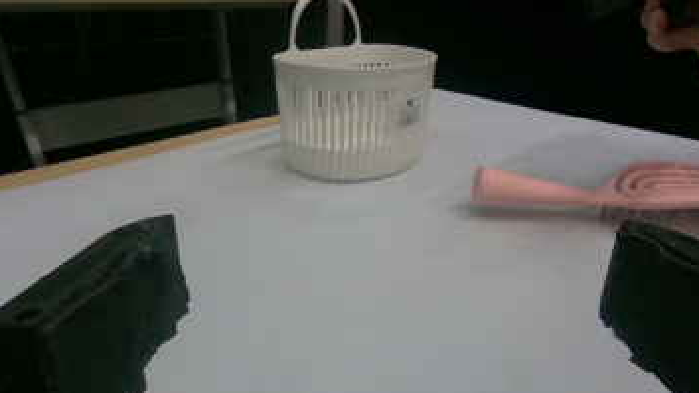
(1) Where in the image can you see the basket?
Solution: [356, 107]
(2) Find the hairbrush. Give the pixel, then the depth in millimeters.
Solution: [624, 192], 322 millimeters
